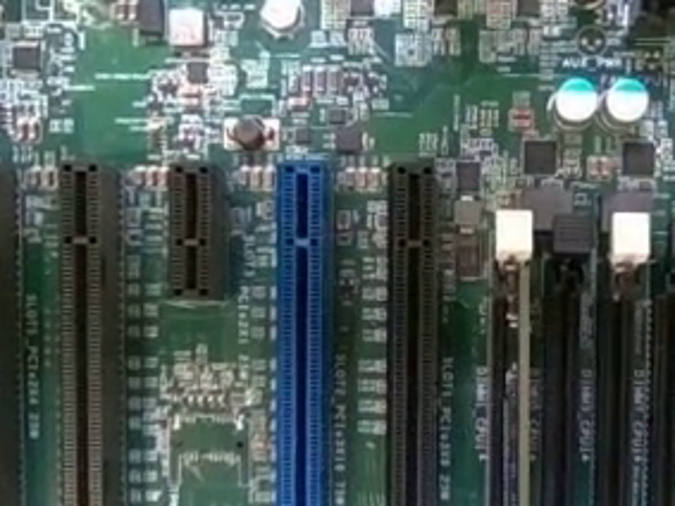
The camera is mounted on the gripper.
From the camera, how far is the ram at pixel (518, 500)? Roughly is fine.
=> 17 centimetres
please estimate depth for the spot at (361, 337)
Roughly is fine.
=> 18 centimetres
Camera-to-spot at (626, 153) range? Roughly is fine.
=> 18 centimetres
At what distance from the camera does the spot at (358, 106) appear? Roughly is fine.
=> 19 centimetres
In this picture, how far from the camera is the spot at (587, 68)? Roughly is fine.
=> 18 centimetres
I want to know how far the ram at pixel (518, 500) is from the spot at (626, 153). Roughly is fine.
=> 7 centimetres
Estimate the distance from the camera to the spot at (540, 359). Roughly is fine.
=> 18 centimetres
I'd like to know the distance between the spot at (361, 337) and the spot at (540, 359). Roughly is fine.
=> 3 centimetres
